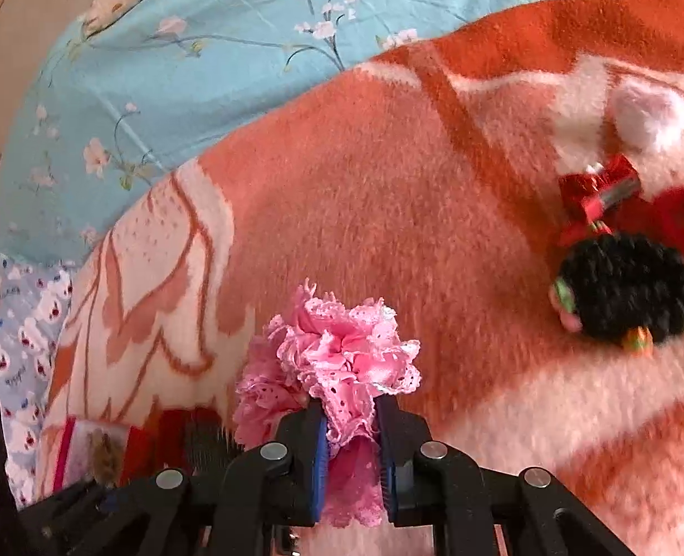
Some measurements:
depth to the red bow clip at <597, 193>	13.0 cm.
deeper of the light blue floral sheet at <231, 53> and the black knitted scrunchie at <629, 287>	The light blue floral sheet.
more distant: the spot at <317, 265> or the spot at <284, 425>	The spot at <317, 265>.
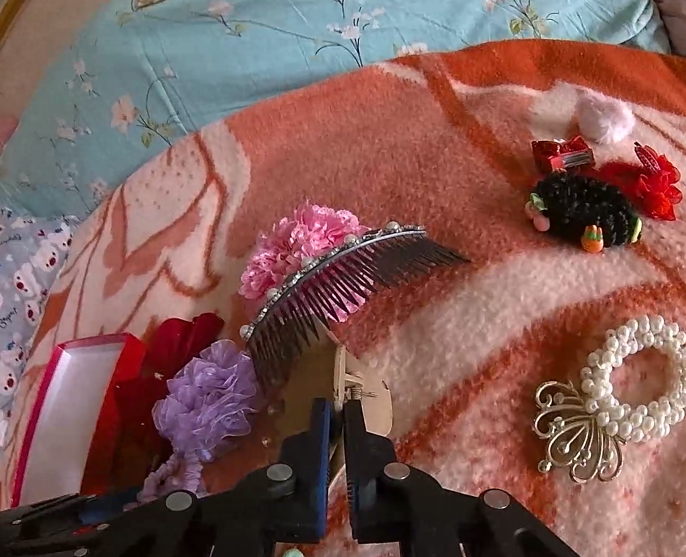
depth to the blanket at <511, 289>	14.8 cm.
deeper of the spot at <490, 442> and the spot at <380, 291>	The spot at <380, 291>.
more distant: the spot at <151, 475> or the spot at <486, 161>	The spot at <486, 161>.
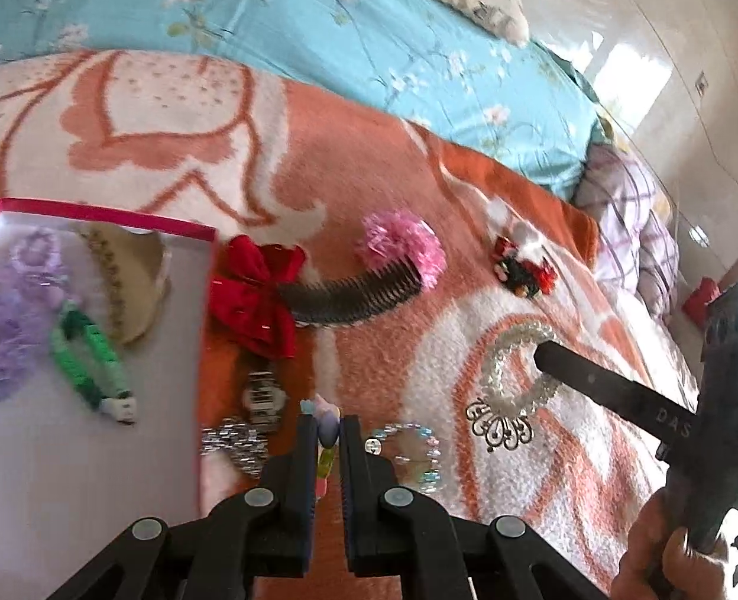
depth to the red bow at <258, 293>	28.1 cm.
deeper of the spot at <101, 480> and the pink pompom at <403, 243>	The pink pompom at <403, 243>.
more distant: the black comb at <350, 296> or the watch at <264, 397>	The black comb.
